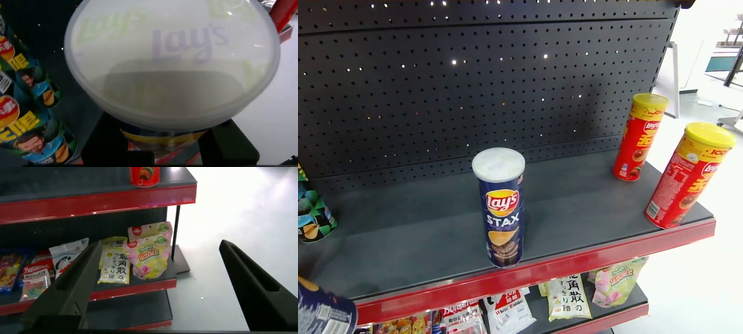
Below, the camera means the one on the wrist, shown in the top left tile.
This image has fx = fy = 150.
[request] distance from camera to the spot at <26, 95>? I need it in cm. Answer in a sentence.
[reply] The depth of the spot at <26, 95> is 15.8 centimeters.
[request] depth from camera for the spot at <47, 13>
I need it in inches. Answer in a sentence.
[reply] The z-distance from the camera to the spot at <47, 13> is 13.9 inches.
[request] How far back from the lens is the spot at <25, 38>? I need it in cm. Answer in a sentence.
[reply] The camera sees the spot at <25, 38> at a depth of 35.5 centimeters.
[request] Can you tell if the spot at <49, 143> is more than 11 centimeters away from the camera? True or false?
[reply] true
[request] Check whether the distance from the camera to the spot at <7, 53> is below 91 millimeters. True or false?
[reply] false
